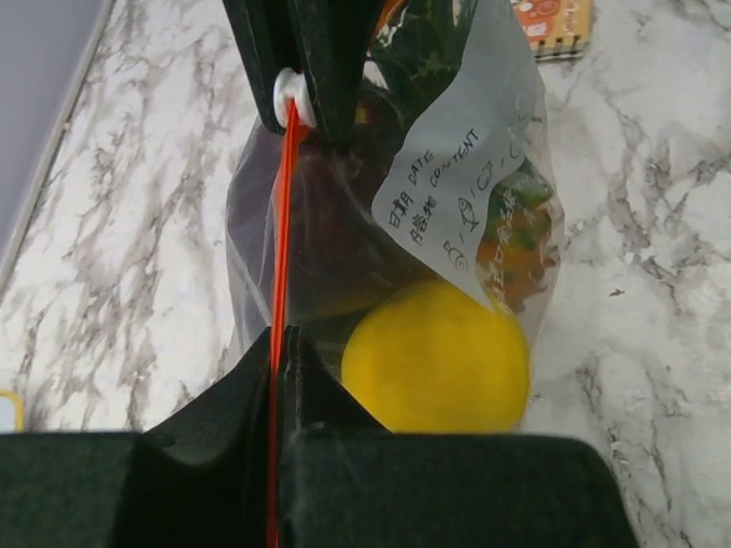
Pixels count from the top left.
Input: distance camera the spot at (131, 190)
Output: 56.8 cm
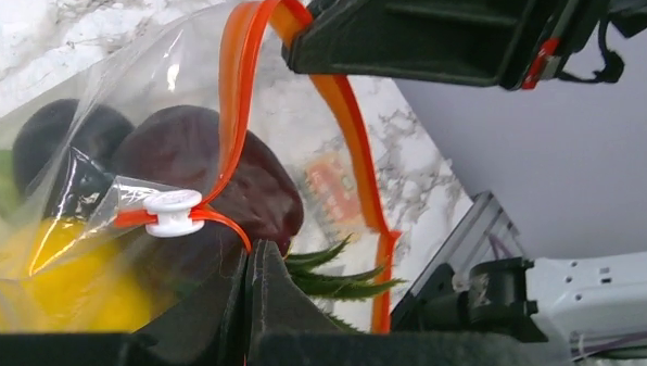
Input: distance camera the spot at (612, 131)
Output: 67.7 cm
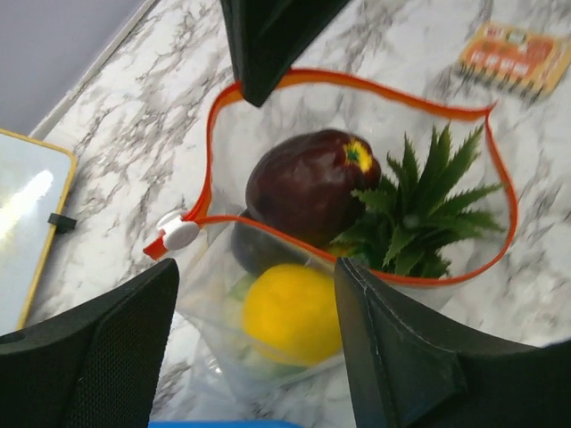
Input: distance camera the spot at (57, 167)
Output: 49.3 cm
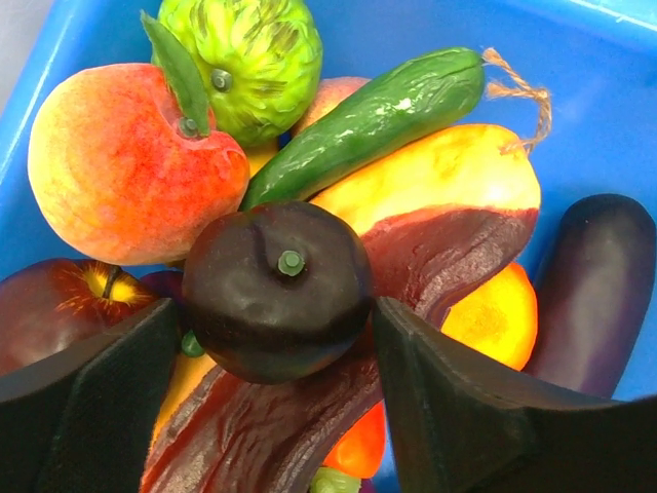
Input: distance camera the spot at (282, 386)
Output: 16.9 cm
